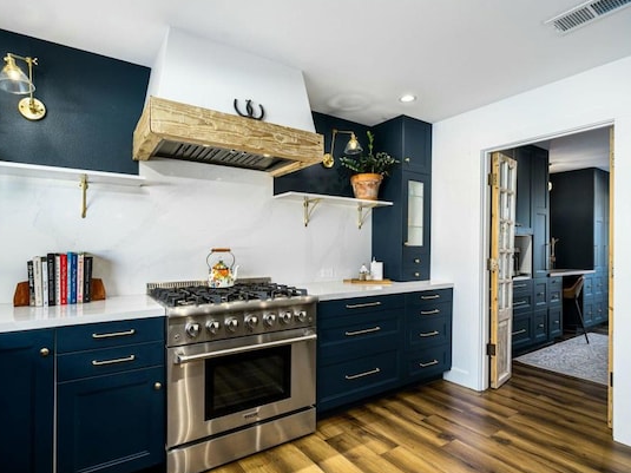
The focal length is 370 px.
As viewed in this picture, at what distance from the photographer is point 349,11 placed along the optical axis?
6.54 feet

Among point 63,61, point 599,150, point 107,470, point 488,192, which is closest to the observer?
point 107,470

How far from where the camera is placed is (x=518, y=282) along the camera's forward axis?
4458 mm

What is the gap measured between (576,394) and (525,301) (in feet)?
4.88

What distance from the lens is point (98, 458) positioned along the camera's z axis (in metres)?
1.82

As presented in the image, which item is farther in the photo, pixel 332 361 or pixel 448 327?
pixel 448 327

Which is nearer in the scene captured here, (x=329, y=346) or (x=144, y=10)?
(x=144, y=10)

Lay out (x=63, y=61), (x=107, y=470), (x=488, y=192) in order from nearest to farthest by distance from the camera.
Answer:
(x=107, y=470)
(x=63, y=61)
(x=488, y=192)

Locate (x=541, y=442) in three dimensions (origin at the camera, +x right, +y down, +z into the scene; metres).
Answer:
(1.47, 1.34, 2.40)

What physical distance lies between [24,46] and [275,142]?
1610mm

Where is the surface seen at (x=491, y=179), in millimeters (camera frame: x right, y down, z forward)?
(1587, -510, 3366)

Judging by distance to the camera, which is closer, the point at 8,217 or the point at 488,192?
the point at 8,217

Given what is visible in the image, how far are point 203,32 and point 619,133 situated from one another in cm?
275

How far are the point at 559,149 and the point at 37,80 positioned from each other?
5.74 metres

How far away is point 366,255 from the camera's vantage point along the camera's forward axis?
3.80 m

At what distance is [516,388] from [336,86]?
3.07 metres

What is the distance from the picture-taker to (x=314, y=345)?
2.51 metres

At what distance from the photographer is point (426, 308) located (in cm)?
328

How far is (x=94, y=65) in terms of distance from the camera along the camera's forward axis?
2.42 m

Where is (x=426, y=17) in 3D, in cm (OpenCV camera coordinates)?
(61, -120, 204)

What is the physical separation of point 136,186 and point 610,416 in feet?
12.1

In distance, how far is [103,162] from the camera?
2.43 meters

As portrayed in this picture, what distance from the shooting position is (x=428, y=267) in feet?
12.3
